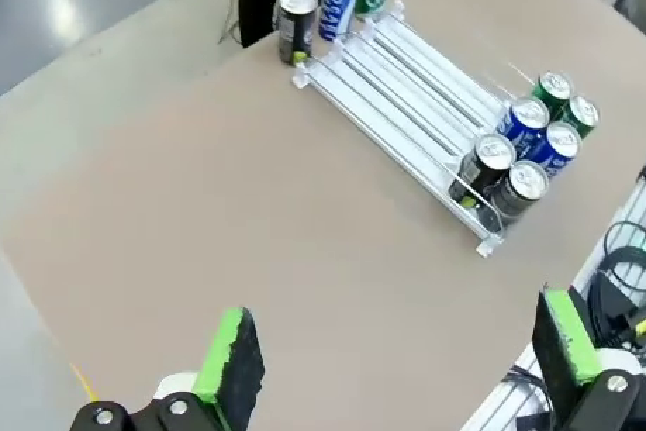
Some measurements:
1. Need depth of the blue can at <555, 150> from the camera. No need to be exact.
24 inches
